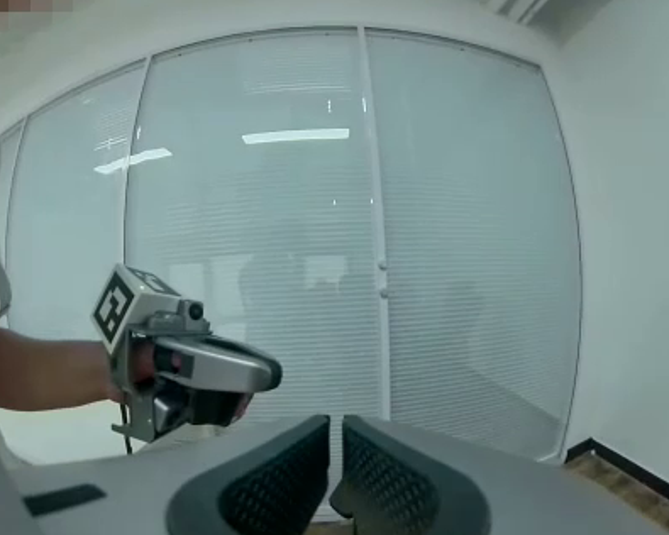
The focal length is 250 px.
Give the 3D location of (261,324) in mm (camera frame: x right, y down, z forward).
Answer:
(-287, 219, 966)

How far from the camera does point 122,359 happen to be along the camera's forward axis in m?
0.17

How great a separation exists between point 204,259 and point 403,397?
994mm

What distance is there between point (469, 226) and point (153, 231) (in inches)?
53.10

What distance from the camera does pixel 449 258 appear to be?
997 millimetres

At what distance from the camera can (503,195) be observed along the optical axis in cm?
102.1

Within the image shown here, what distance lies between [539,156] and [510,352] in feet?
3.24

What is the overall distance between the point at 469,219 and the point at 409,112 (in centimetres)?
54.1

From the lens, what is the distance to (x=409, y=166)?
1020 millimetres

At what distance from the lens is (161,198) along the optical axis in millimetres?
992

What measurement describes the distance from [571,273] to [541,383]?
0.58 meters

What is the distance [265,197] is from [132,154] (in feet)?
2.37

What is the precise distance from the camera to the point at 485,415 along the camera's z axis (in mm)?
950

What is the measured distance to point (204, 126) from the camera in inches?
40.11

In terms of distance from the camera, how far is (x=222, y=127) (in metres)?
1.02

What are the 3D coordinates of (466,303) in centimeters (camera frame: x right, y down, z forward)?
(55.1, 14.4, 98.4)

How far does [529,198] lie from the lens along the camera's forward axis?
102.4 cm

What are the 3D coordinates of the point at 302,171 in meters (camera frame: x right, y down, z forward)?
(-0.130, -0.386, 1.010)

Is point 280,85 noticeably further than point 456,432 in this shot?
Yes
